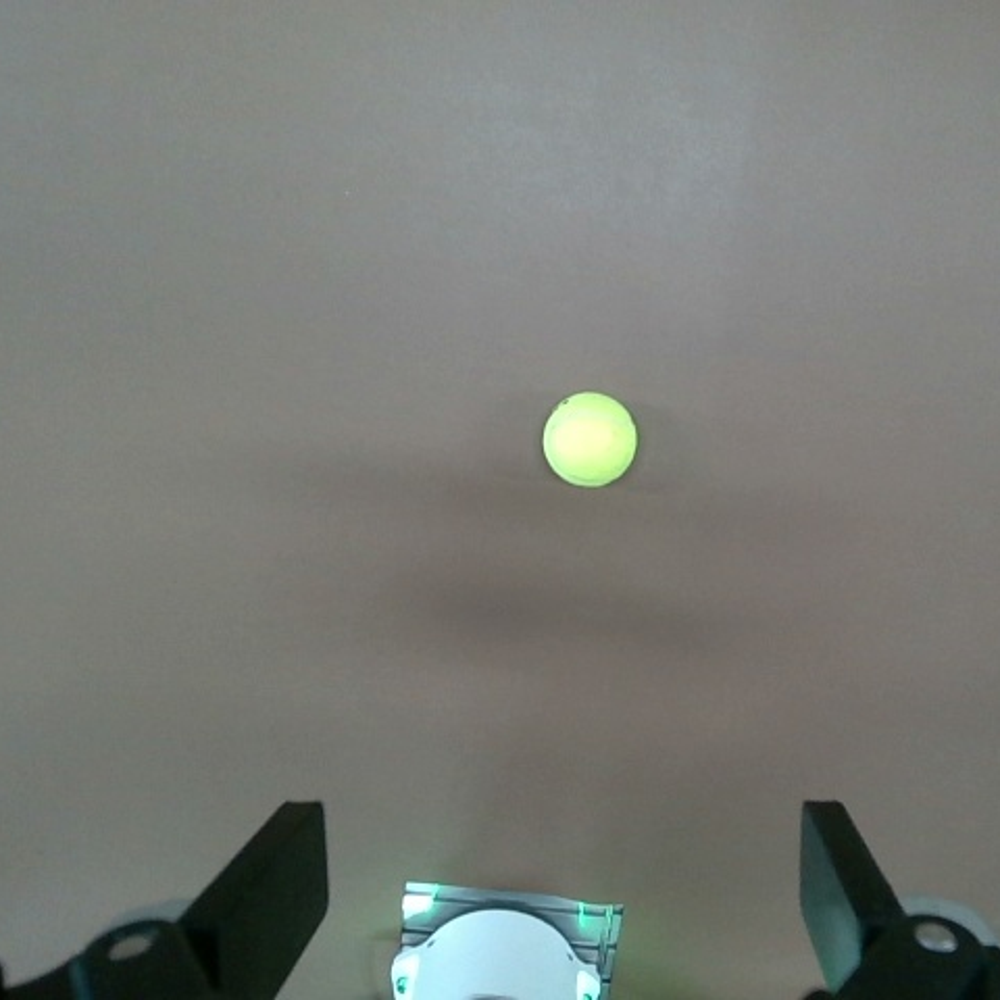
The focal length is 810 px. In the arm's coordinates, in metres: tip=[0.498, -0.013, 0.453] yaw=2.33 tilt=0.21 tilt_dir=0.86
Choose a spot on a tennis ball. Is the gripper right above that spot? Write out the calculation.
Tennis ball: pixel (590, 442)
Where the gripper would land: (586, 424)
Error right in the image ≈ 0.002 m
Error up in the image ≈ -0.012 m
Image right, in the arm's axes = (cos(yaw), sin(yaw)) = (cos(2.33), sin(2.33)) = (-0.688, 0.725)
Image up, in the arm's axes = (-sin(yaw), cos(yaw)) = (-0.725, -0.688)
Move = error right × image right + error up × image up = 0.002 × (-0.688, 0.725) + (-0.012) × (-0.725, -0.688) = (0.007, 0.010) m
Target = tip + move = (0.498, -0.013) + (0.007, 0.010) = (0.505, -0.003) m
Length of the move = √(0.007² + 0.010²) = 0.012 m
Lined up (within 0.02 m)? 0.012 < 0.02, so yes
